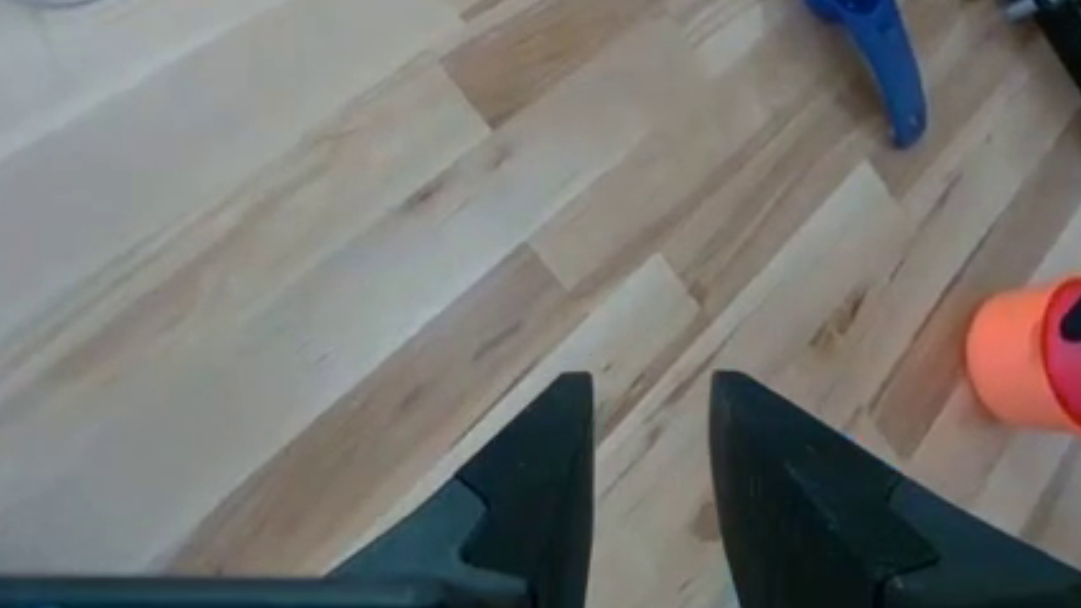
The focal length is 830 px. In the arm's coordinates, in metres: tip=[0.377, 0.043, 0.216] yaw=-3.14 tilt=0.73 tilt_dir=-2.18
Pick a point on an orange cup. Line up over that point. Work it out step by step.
Orange cup: pixel (1005, 365)
Where the gripper would land: (337, 445)
Error right in the picture ≈ 0.340 m
Error up in the picture ≈ 0.043 m
Picture right, in the arm's axes = (cos(yaw), sin(yaw)) = (cos(-3.14), sin(-3.14)) = (-1.000, -0.002)
Picture up, in the arm's axes = (-sin(yaw), cos(yaw)) = (0.002, -1.000)
Move = error right × picture right + error up × picture up = 0.340 × (-1.000, -0.002) + 0.043 × (0.002, -1.000) = (-0.340, -0.044) m
Goal = tip + move = (0.377, 0.043) + (-0.340, -0.044) = (0.037, -0.001) m
Length of the move = √((-0.340)² + (-0.044)²) = 0.343 m
Already lined up (within 0.02 m)? 0.343 ≥ 0.02, so no
